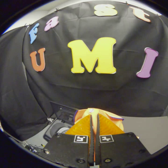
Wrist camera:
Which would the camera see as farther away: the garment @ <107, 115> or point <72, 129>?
The garment @ <107, 115>.
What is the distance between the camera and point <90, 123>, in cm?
Roughly 10.1 cm.
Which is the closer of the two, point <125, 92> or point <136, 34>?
Point <136, 34>.
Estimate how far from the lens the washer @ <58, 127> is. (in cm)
Roughly 52.9 cm.
